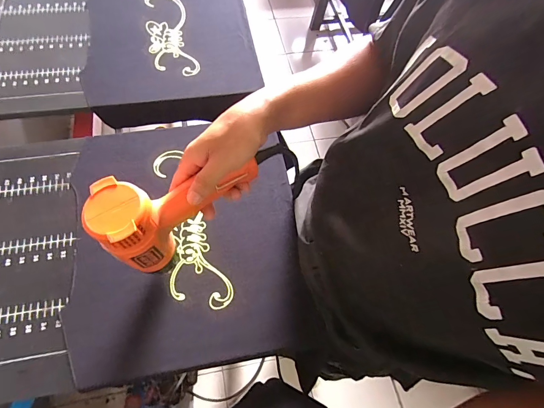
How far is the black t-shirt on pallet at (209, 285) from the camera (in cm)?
53.5
